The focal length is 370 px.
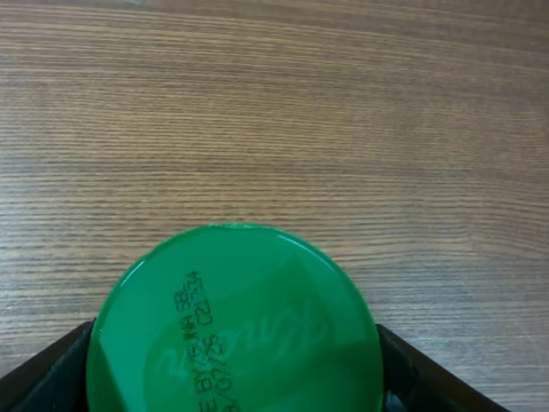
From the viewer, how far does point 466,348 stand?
0.677 feet

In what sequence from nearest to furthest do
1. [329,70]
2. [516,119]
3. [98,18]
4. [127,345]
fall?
[127,345] → [98,18] → [329,70] → [516,119]

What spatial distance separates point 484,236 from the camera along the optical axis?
23.0 cm

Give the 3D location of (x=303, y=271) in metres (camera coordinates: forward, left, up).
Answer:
(0.083, -0.006, -0.014)

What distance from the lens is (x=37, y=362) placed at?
0.065 meters

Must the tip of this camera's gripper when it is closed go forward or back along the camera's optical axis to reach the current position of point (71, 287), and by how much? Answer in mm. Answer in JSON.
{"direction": "forward", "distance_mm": 67}

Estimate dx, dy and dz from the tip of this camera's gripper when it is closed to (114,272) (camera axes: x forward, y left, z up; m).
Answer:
(0.074, 0.065, 0.003)

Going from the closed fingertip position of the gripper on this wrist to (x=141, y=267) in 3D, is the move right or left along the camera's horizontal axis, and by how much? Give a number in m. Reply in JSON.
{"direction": "left", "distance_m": 0.018}

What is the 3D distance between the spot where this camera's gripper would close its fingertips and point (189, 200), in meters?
0.106

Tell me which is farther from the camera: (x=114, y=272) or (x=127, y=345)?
(x=114, y=272)

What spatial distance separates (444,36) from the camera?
270 mm

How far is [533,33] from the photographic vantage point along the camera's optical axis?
0.964 ft

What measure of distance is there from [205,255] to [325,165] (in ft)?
0.479

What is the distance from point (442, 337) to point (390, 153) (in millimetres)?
105

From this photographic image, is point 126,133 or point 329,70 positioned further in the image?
point 329,70

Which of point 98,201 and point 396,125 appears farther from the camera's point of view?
point 396,125

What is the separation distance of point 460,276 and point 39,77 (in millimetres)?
254

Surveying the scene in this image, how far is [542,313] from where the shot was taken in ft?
0.739

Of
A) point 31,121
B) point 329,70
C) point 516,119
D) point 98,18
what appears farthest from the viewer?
point 516,119

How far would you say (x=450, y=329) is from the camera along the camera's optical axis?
207mm

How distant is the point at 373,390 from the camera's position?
8.0 cm

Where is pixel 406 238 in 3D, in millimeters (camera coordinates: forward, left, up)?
(215, -73, -18)

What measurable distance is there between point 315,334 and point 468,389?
0.028 metres

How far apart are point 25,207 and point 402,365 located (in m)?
0.171

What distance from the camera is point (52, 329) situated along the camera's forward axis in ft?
0.506

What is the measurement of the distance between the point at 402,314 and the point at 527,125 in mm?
163

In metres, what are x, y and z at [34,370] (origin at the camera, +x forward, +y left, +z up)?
(0.062, 0.043, -0.030)
